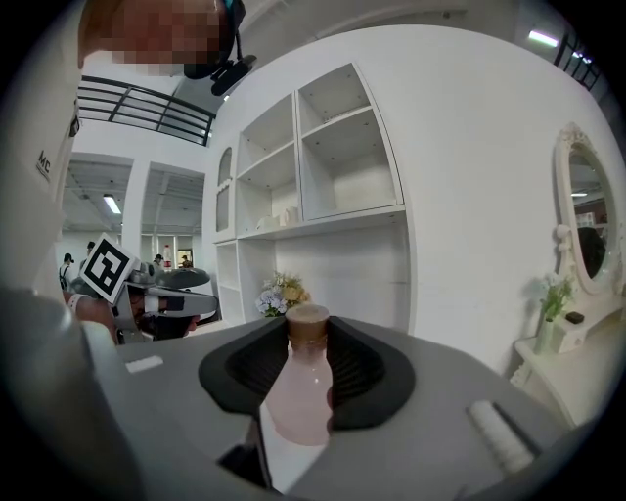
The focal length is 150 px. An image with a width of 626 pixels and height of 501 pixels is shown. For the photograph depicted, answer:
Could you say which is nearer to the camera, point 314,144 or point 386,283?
point 314,144

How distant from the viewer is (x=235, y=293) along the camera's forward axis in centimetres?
82.8

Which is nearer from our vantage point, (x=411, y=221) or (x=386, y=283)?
(x=411, y=221)

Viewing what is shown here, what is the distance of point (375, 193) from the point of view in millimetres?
555

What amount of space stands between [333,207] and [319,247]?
7.88 inches

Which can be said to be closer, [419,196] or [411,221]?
[411,221]

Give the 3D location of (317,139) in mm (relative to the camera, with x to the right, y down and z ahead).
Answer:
(22, -392, 468)

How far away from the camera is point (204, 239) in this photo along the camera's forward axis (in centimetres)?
157.1

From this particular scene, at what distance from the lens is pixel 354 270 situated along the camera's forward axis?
617 mm

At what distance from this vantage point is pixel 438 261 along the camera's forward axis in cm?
42.6

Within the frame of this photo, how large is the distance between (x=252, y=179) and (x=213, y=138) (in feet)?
6.325

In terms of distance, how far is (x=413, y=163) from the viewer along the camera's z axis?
1.500 feet

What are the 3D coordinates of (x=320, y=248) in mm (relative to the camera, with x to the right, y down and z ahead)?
(43, 4, 708)

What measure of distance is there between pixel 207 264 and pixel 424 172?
6.590 feet

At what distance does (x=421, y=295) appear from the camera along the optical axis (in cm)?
45.3

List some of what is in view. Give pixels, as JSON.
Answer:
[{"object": "small container", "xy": [295, 392]}]

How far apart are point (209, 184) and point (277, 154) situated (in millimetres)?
1553

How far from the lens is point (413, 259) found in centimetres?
29.8
